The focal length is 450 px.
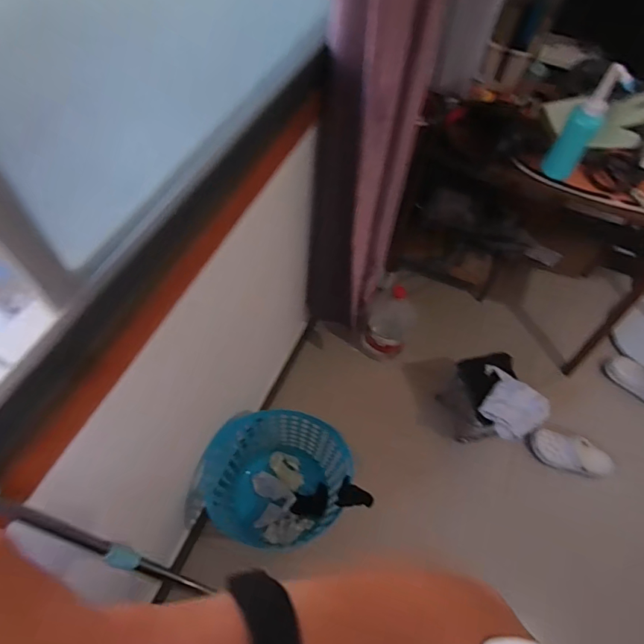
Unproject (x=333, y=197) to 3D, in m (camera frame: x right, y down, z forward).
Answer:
(0.030, -0.325, 1.178)

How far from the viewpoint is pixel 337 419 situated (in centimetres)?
187.1

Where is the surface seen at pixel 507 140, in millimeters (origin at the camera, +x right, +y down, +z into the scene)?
(445, -436, 1081)

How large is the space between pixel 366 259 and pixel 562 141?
547 millimetres

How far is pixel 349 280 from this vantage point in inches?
51.28

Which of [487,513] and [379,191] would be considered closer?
[379,191]

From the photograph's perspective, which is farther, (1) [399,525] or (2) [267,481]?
(1) [399,525]

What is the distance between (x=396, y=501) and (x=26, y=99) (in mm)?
1752

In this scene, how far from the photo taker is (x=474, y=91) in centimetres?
116.4

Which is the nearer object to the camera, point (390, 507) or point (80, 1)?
point (80, 1)

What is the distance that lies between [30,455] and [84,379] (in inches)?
3.94

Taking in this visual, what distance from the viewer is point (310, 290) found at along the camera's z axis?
4.697ft

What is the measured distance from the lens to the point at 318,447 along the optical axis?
55.99 inches

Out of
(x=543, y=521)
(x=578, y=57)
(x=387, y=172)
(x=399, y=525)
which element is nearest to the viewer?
(x=387, y=172)

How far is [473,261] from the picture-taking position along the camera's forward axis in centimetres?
184.1

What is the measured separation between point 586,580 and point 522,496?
288 mm

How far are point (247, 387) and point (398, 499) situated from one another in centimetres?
82.8

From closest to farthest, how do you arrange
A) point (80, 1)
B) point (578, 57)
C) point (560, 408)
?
point (80, 1) → point (578, 57) → point (560, 408)

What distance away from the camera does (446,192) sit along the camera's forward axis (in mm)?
1525

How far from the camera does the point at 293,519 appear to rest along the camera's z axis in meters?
1.381

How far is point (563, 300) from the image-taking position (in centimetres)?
199.5

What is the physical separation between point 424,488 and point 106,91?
1682 millimetres

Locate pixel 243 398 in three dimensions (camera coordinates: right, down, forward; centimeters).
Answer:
(-24.5, 23.8, 140.4)
